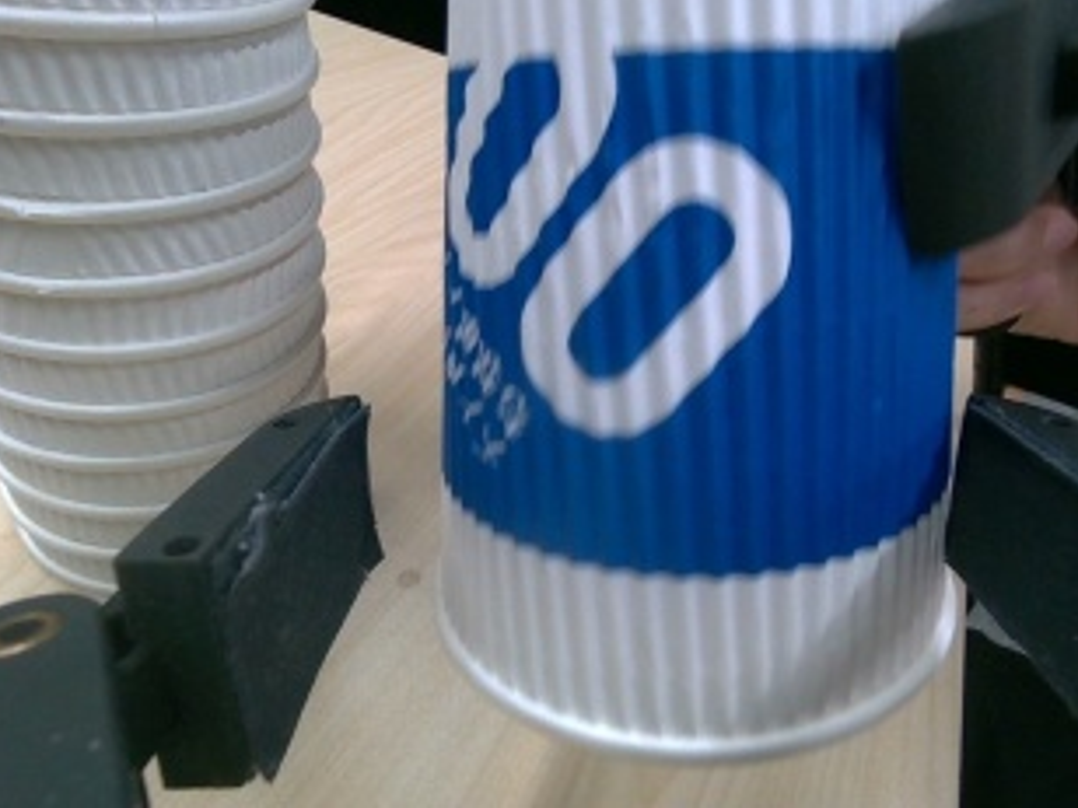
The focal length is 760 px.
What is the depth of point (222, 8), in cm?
12.0
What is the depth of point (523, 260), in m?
0.077
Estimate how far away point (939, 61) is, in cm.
6.8
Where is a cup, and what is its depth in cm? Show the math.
Pixel: (698, 606)
Edge pixels: (447, 359), (951, 365)
Apparent span = √((951 - 447)² + (365 - 359)²) = 504 px
Actual span ≈ 5.7 cm
Depth = focal length · actual span / apparent span = 760 · 5.7 / 504 = 8.6 cm
